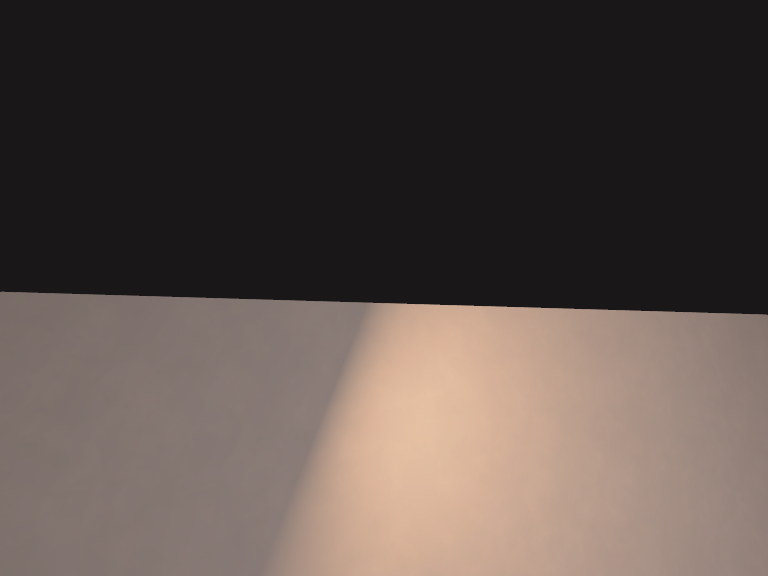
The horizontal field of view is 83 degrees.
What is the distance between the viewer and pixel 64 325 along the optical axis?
1.527m

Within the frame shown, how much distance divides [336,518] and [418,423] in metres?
0.516

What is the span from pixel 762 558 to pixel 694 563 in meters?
0.617

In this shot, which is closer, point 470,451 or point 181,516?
point 181,516

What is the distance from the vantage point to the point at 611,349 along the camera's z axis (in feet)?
8.236

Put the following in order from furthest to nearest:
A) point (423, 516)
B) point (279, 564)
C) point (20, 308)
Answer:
point (423, 516)
point (279, 564)
point (20, 308)

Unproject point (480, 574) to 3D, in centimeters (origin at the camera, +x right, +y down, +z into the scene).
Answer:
(42.8, 127.2, 192.5)

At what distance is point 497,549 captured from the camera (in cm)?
198.1

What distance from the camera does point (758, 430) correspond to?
2.868 meters

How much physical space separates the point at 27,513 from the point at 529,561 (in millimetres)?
2011

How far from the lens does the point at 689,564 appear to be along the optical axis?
2401mm

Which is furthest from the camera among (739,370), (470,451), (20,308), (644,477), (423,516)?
(739,370)

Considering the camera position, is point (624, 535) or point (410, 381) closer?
point (410, 381)

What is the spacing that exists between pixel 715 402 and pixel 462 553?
2.008m

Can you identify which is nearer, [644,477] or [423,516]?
[423,516]

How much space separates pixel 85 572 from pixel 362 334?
1251 mm

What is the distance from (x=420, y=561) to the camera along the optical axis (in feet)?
6.020

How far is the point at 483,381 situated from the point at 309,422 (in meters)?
0.877

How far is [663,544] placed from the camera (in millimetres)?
2360

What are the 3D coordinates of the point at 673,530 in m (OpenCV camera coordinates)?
(1.607, 1.346, 2.408)

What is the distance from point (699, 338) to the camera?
2831 mm

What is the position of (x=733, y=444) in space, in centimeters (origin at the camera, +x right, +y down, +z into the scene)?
(221.2, 99.1, 274.5)

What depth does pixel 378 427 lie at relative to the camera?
1.885m
